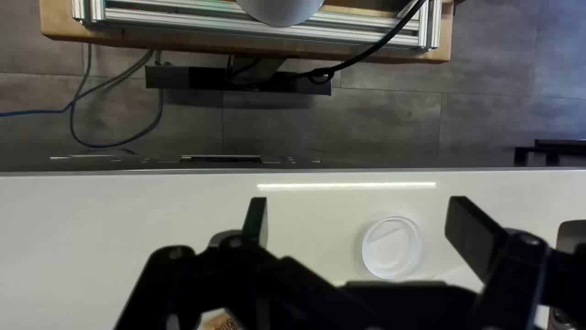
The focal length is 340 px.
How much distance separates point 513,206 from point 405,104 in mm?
991

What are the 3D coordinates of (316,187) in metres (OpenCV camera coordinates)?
(0.030, 0.028, 0.454)

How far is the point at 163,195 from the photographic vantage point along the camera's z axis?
0.421 m

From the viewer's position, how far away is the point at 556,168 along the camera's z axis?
21.13 inches

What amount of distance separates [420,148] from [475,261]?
143.2 centimetres

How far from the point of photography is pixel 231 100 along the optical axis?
131.3 centimetres

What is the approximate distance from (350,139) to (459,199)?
1283 mm

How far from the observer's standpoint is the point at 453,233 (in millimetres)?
154

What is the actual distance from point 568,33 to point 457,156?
79.4 centimetres

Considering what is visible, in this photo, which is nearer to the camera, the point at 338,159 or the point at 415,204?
the point at 415,204

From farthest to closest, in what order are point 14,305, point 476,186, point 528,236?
point 476,186 → point 14,305 → point 528,236

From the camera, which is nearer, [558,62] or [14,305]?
[14,305]

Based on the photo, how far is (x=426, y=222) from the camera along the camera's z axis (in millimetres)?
494

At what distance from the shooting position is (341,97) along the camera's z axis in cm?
139.0

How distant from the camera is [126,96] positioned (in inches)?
49.03

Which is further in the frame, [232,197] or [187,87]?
[187,87]

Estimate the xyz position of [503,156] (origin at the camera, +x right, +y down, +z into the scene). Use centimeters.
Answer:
(97.1, -4.8, 156.3)

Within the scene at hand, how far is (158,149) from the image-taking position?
1283mm

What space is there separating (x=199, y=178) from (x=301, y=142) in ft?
3.184

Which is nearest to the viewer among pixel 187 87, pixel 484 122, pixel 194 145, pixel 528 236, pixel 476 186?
pixel 528 236

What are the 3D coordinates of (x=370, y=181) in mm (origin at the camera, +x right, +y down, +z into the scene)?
(106, 20, 469)

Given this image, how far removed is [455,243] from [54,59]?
144.3 centimetres

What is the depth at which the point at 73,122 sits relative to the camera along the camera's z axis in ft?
4.001
